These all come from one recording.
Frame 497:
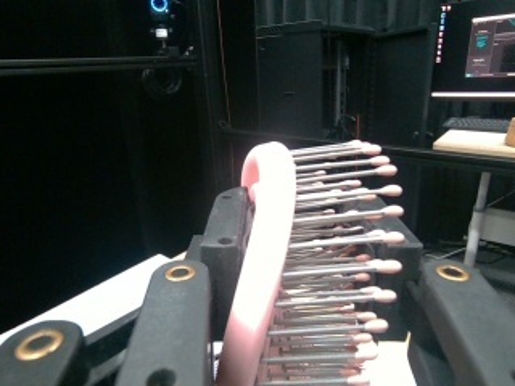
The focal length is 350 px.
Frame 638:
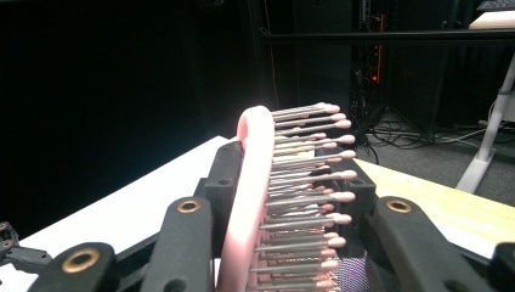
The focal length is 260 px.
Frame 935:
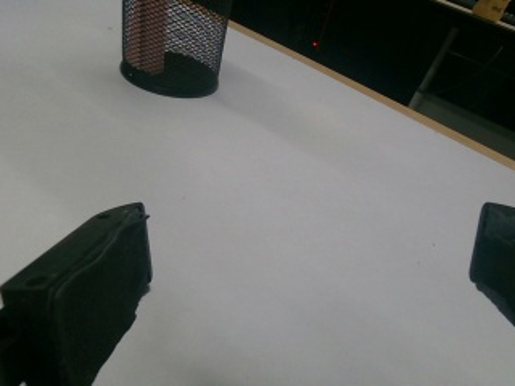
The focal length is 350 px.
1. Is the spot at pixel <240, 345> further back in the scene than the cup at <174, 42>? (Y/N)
N
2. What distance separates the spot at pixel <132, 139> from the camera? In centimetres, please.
23
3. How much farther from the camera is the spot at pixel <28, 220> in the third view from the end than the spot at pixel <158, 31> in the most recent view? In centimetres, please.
86
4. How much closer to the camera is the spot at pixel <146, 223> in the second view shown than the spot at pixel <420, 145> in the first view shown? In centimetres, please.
106
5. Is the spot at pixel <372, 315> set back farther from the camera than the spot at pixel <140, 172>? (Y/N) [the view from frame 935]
N
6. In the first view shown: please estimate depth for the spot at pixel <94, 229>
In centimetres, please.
129
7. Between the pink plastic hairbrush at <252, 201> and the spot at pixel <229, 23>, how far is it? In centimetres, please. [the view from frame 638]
139
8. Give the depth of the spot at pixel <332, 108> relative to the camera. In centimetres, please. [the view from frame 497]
190
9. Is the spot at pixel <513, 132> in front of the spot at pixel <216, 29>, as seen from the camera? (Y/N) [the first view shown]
Y
